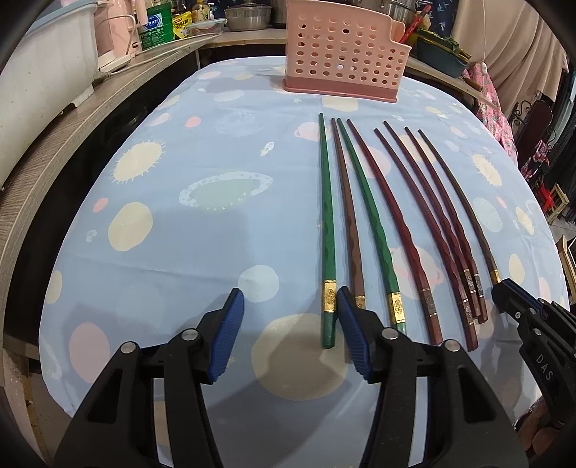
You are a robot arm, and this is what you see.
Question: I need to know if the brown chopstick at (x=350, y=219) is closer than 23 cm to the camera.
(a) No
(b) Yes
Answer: b

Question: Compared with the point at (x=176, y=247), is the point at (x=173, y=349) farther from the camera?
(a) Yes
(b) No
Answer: b

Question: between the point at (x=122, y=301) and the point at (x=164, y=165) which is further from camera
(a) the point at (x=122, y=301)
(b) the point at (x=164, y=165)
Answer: b

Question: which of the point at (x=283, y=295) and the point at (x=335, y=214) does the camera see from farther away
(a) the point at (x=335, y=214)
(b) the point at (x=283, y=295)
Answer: a

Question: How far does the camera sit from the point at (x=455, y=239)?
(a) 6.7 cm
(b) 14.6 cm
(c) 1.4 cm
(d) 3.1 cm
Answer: b

